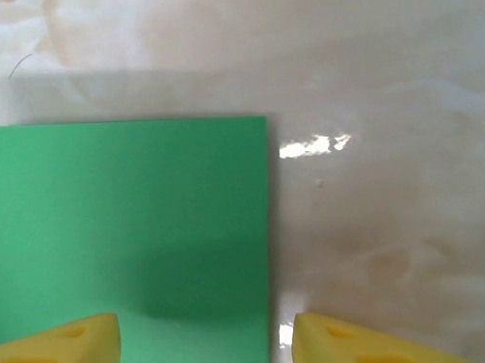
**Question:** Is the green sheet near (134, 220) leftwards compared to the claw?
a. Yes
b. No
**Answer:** a.

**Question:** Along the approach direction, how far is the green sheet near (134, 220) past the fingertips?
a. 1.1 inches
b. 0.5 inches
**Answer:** a.

